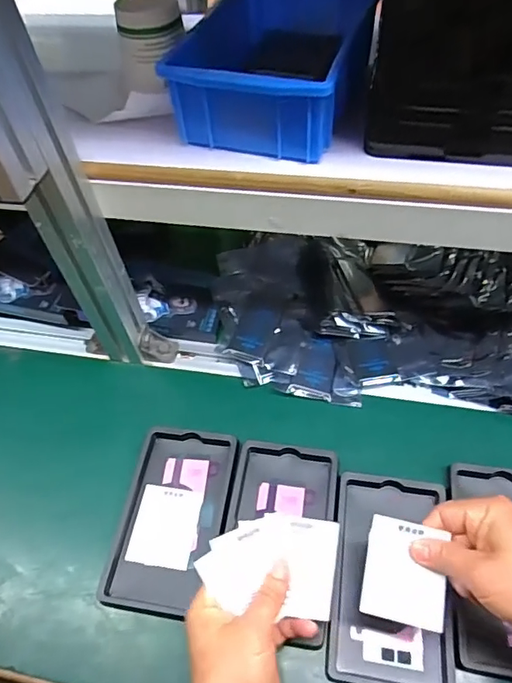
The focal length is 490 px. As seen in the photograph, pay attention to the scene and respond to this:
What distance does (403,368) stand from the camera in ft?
1.70

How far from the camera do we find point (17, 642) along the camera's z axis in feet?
1.30

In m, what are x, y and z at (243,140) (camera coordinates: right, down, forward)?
(-0.009, -0.156, 0.383)

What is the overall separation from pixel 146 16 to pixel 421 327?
395 millimetres

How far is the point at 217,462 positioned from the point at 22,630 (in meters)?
0.21

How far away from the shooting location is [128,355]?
1.778 ft

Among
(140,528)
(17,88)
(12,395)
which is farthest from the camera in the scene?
(12,395)

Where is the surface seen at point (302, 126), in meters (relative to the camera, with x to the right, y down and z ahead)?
(0.033, -0.154, 0.354)

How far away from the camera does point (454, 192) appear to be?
35.5cm

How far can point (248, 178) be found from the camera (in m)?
0.38

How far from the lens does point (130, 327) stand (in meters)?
0.52

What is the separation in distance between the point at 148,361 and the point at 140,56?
0.970ft

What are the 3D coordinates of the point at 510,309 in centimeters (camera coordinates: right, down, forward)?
(26.9, -3.4, 51.9)

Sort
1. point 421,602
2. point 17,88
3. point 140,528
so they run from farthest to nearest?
1. point 140,528
2. point 421,602
3. point 17,88

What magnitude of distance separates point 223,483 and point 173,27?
398 millimetres

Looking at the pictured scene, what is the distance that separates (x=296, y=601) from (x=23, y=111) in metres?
0.39

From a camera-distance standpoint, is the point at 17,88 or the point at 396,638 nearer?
the point at 17,88

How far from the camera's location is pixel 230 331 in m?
0.55

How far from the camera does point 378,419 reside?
1.646 feet

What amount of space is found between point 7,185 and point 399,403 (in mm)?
398

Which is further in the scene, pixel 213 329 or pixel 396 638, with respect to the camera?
pixel 213 329

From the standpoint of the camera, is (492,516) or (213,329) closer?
(492,516)

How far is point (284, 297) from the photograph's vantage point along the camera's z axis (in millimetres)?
572
